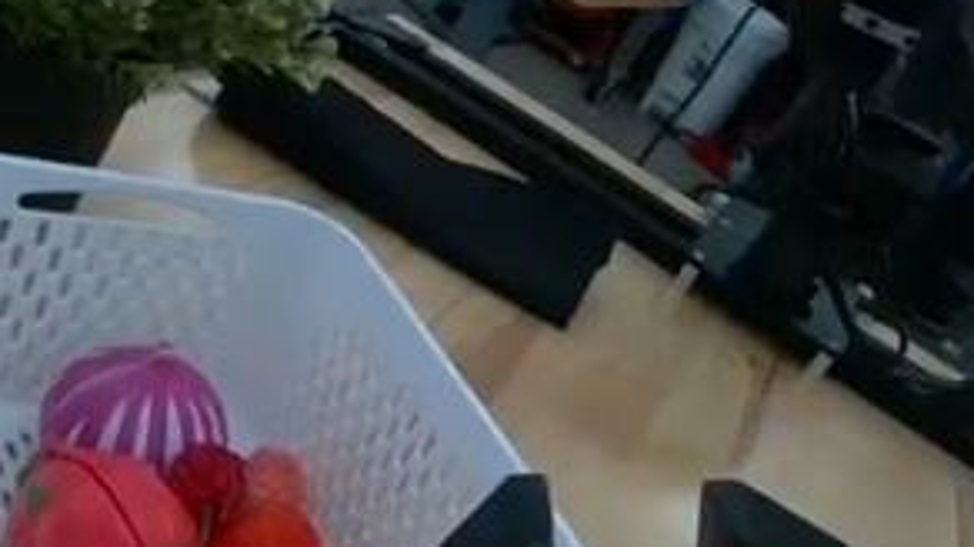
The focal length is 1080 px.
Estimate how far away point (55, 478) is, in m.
0.270
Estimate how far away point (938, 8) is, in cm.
50.5
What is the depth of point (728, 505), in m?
0.099
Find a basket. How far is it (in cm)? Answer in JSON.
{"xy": [228, 275], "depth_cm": 35.9}
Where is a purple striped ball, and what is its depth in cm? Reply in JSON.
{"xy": [131, 395], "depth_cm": 30.9}
